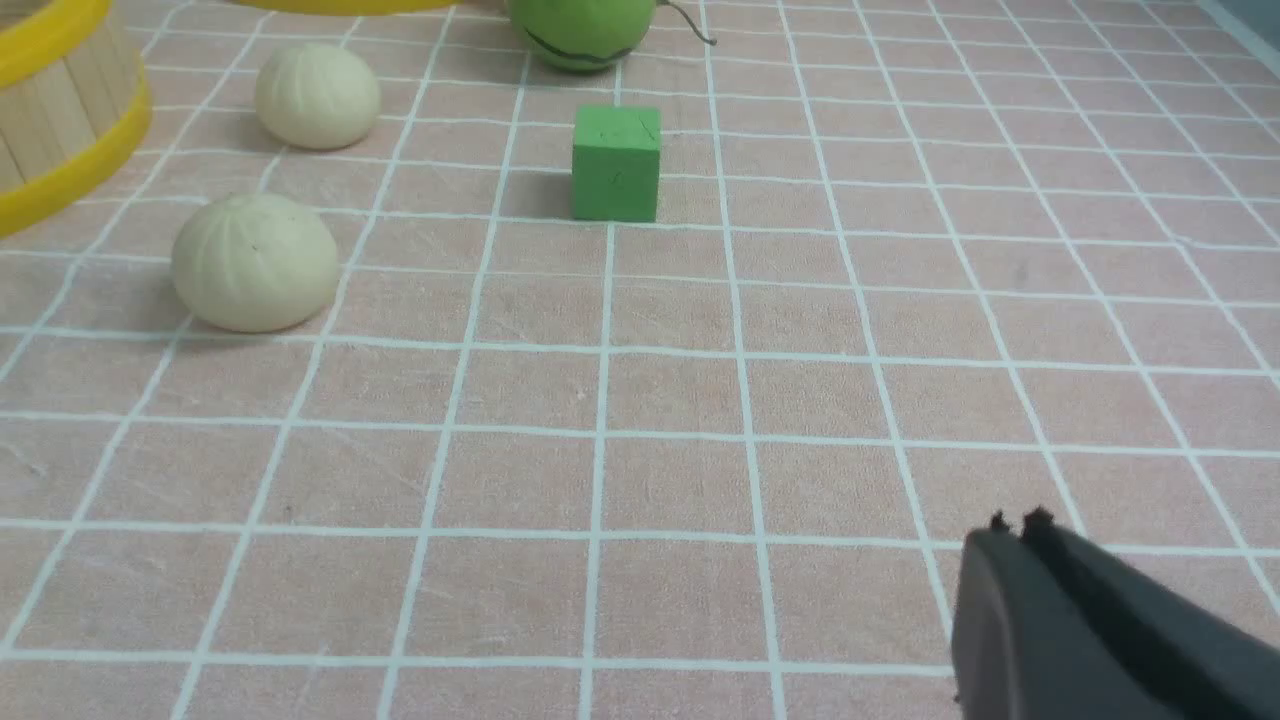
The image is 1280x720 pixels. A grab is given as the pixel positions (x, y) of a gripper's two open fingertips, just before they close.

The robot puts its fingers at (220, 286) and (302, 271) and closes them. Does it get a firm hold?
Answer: No

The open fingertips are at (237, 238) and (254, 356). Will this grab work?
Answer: Yes

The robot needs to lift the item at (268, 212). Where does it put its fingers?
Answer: [[190, 361], [339, 222]]

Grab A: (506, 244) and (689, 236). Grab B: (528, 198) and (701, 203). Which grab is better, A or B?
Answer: B

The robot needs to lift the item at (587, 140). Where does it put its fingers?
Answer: [[552, 181], [680, 187]]

